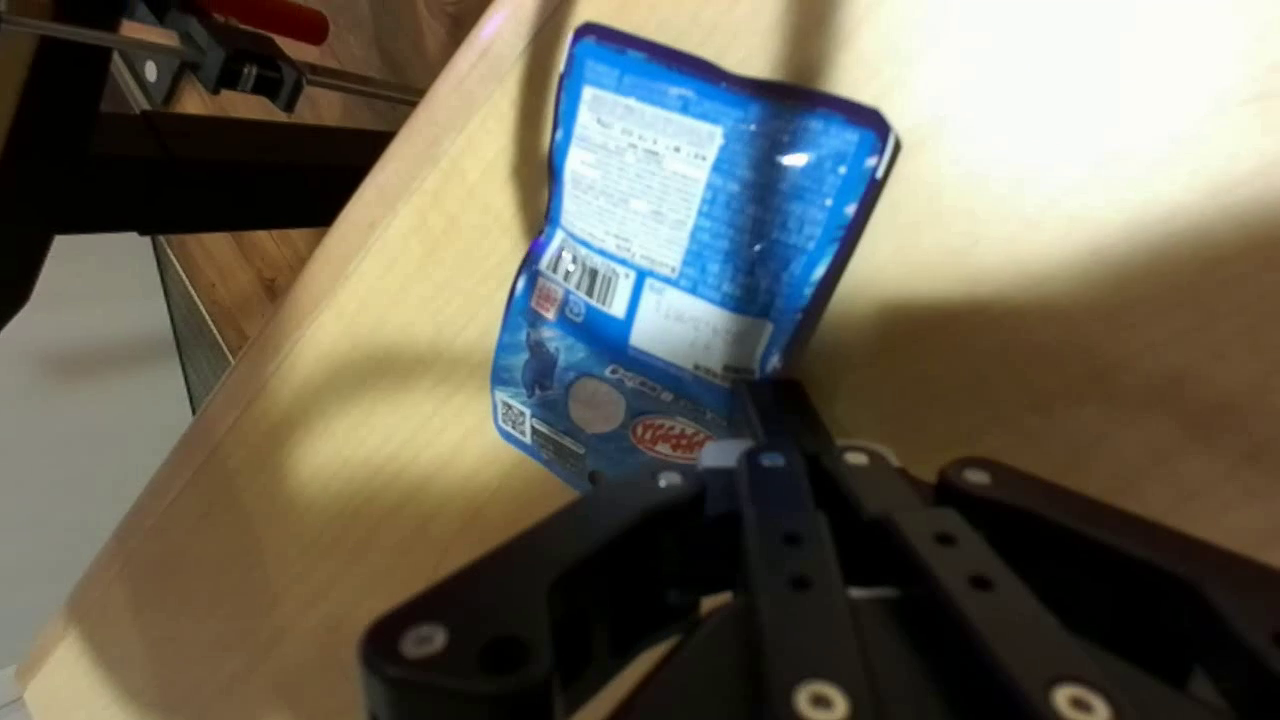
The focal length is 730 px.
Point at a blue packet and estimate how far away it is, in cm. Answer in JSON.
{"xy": [722, 168], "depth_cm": 16.2}
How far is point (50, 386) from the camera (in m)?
1.384
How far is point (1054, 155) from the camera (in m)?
0.147
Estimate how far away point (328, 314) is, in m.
0.267
